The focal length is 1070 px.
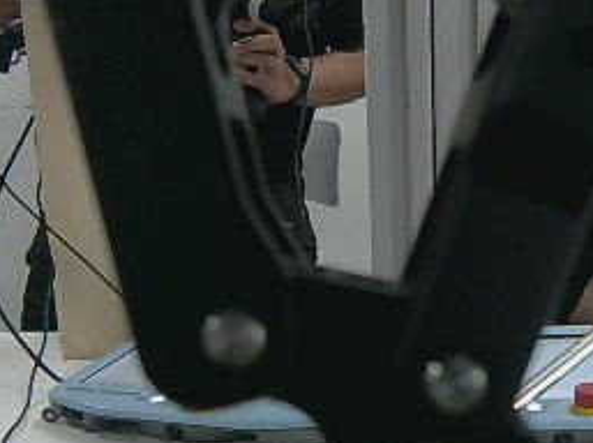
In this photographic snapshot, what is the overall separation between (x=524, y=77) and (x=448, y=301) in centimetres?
2.4

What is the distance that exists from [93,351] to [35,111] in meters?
0.270

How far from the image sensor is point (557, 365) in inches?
37.09

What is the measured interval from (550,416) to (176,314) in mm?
858

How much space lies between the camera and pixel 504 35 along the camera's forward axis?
110 mm

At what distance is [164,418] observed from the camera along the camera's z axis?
0.986 metres

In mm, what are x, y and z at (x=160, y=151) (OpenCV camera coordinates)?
(-14, -7, 112)

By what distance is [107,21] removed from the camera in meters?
0.110

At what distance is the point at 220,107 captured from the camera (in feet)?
0.367

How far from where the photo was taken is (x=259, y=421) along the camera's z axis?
96.0 cm

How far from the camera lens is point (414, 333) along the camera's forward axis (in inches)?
4.29

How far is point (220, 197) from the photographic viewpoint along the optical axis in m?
0.113

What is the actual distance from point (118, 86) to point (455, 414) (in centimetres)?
4.8

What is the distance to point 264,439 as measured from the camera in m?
0.964

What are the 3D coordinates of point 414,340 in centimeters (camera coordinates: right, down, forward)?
(1.2, 1.2, 10.9)

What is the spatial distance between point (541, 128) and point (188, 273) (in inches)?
1.57

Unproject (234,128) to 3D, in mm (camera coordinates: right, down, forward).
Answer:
(-6, -10, 113)

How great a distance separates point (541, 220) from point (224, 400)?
39 millimetres
